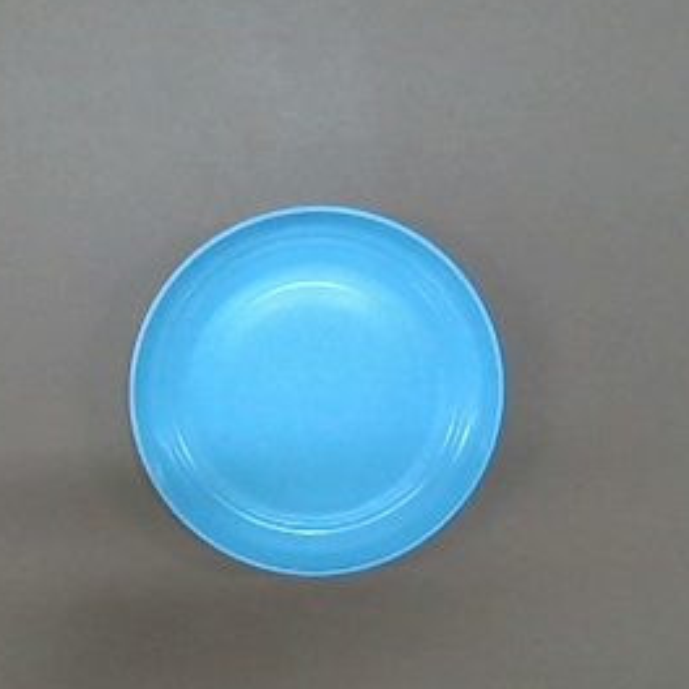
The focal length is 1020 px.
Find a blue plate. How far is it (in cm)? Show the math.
Location: (314, 353)
Edges: (185, 522), (448, 260)
Size in the image = √((448 − 185)² + (522 − 260)²) = 371 px
True size ≈ 19.6 cm
Distance from the camera = focal length × true size / size in the image = 1020 × 19.6 / 371 = 53.9 cm
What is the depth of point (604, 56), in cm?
52.9
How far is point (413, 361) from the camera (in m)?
0.549
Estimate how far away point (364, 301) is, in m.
0.545
